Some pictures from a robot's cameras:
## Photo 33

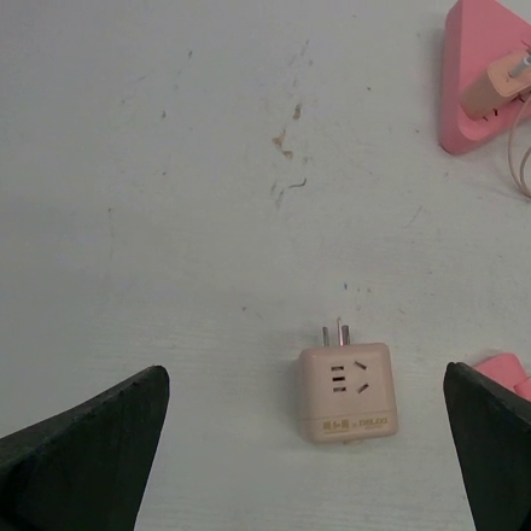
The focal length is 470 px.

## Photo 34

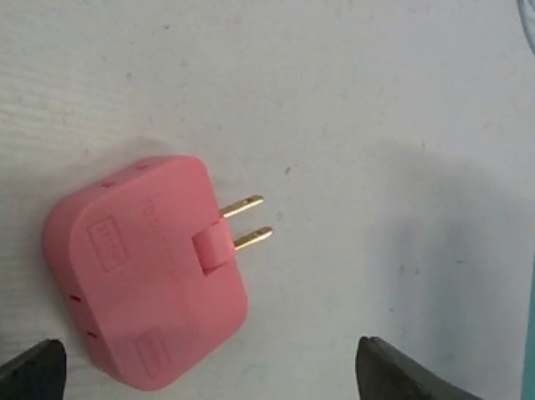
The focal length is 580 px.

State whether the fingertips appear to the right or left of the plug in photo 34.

Right.

